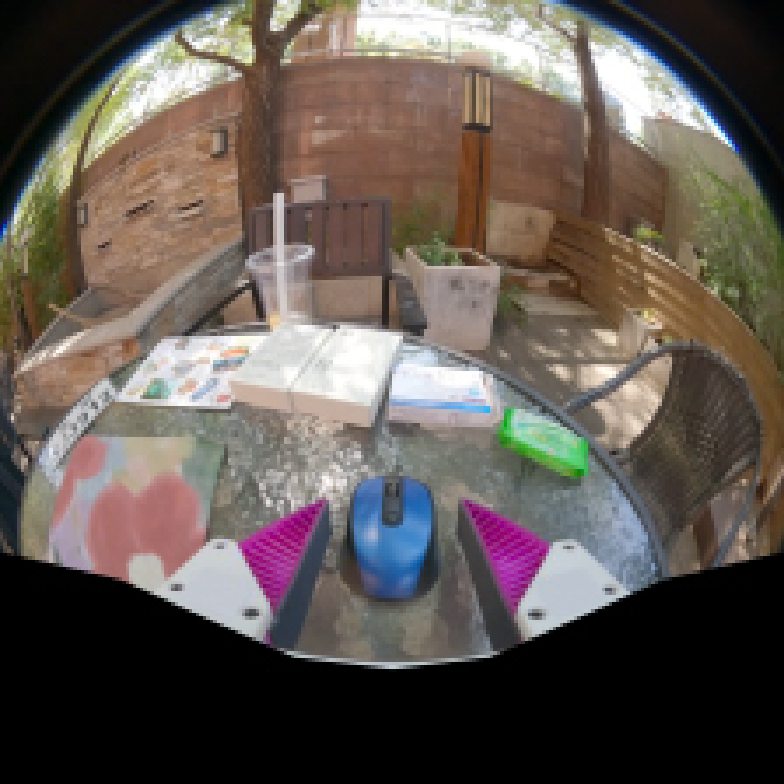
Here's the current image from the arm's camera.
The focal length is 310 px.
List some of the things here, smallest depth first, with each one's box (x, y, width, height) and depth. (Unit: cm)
1. blue computer mouse: [346, 476, 92, 122], 16.4 cm
2. green plastic packet: [497, 410, 91, 70], 24.6 cm
3. white box: [290, 326, 112, 101], 27.9 cm
4. white box: [388, 364, 112, 63], 28.2 cm
5. white box: [231, 326, 101, 87], 28.3 cm
6. clear plastic cup: [245, 245, 70, 84], 32.2 cm
7. sticker sheet: [116, 336, 150, 74], 33.4 cm
8. brown slatted chair: [248, 196, 179, 140], 89.3 cm
9. white planter: [406, 248, 94, 102], 149.8 cm
10. white planter: [616, 308, 46, 52], 167.2 cm

